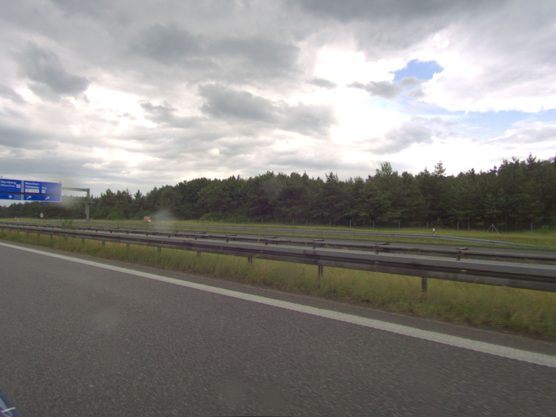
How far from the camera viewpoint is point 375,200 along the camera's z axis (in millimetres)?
51476

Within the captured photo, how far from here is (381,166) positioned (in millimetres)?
70236

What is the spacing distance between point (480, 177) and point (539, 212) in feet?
37.9

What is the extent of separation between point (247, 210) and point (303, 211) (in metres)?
22.1

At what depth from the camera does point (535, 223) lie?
44290 mm

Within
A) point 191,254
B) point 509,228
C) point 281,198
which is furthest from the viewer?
point 281,198

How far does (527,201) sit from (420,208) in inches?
471

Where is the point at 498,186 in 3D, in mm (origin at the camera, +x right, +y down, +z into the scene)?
(28778, -2877, 47454)

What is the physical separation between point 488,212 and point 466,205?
8.53 ft

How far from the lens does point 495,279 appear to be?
16.5 feet

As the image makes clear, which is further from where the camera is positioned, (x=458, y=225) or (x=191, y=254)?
(x=458, y=225)

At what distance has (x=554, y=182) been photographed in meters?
45.4

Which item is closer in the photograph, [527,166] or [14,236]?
[14,236]

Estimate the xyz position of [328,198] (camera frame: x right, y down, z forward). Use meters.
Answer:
(7.96, -1.51, 55.63)

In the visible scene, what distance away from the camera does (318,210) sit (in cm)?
5907

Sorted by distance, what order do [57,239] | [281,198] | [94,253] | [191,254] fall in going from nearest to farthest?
1. [191,254]
2. [94,253]
3. [57,239]
4. [281,198]

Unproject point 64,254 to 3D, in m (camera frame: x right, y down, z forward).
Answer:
(-7.82, 1.65, 12.22)

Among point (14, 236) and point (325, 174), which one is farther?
point (325, 174)

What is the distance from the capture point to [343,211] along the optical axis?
180 feet

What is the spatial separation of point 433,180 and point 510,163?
31.7 ft

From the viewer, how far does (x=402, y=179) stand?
66.3 metres

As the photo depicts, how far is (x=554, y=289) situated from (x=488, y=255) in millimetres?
3987

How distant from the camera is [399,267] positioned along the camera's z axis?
589 centimetres
